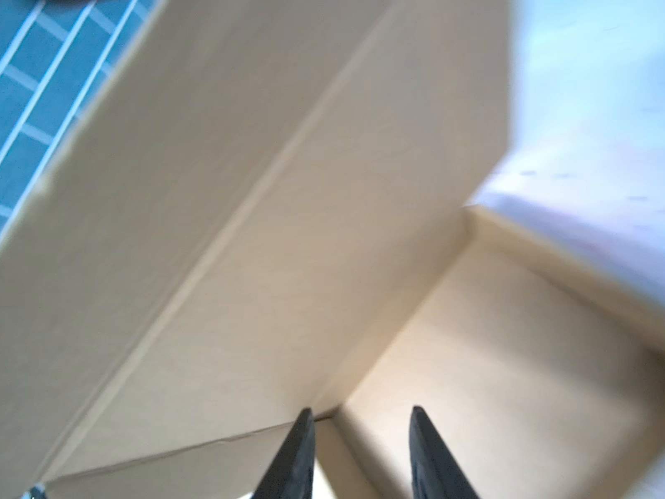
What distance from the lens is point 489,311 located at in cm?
19.9

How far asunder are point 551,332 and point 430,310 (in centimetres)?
8.2

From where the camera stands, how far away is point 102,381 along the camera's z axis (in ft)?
0.303

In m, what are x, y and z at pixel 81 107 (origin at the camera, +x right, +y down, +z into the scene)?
(-0.440, -0.234, 0.553)

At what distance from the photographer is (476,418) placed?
0.181 meters

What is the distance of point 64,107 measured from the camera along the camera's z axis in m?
0.539

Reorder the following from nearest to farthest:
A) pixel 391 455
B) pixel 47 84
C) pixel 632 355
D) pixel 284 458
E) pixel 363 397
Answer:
pixel 284 458 → pixel 632 355 → pixel 391 455 → pixel 363 397 → pixel 47 84

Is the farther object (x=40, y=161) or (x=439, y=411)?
(x=40, y=161)

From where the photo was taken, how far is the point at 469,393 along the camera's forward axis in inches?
7.42

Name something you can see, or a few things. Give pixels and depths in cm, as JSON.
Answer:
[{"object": "side wall", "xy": [535, 329], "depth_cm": 18.1}]

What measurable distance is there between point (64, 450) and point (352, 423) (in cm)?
18.0

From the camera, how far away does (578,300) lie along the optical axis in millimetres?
173

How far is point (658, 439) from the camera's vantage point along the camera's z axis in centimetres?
13.3

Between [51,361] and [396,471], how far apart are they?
21.1 cm

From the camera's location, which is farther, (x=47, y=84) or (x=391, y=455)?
(x=47, y=84)

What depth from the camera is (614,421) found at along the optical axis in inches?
5.70

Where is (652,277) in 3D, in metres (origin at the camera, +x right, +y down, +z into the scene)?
(0.200, 0.016, 0.157)

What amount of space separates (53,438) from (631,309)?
0.905 ft
